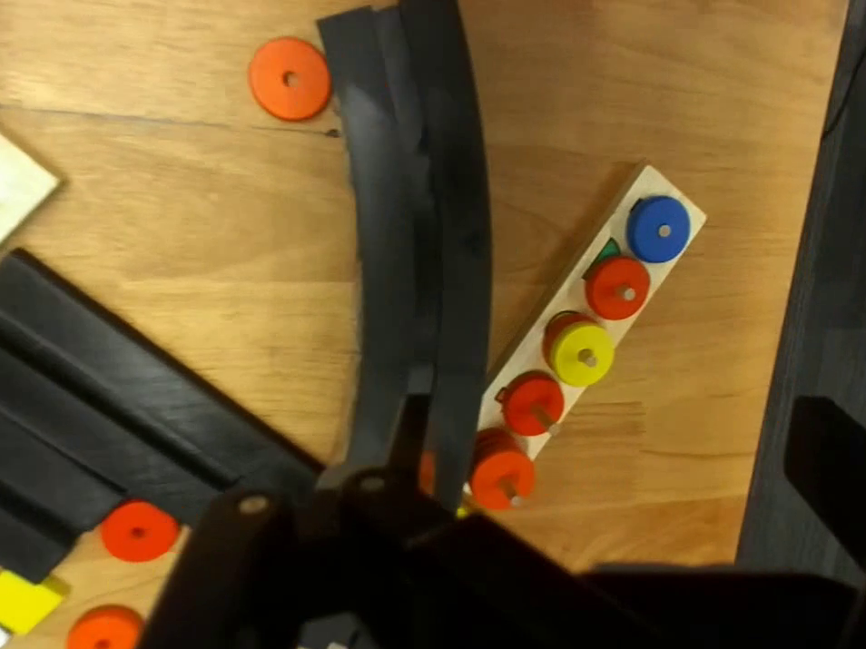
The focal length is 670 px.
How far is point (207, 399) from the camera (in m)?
0.340
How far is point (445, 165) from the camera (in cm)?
29.9
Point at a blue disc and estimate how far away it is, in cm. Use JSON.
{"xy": [657, 221], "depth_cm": 37.2}
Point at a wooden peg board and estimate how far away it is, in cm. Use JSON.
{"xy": [520, 359], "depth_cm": 38.4}
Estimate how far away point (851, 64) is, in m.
1.441
